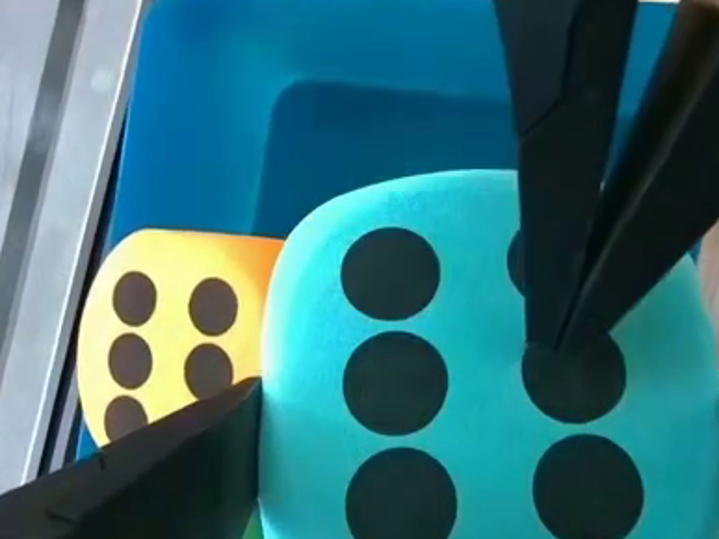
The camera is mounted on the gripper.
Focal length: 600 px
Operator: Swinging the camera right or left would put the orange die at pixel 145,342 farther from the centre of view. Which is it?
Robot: Right.
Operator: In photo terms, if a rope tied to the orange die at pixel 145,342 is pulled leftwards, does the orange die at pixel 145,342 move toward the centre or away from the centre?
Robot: Away from the centre.
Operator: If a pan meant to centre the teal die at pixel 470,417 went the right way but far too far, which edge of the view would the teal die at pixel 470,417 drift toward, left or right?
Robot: Left.
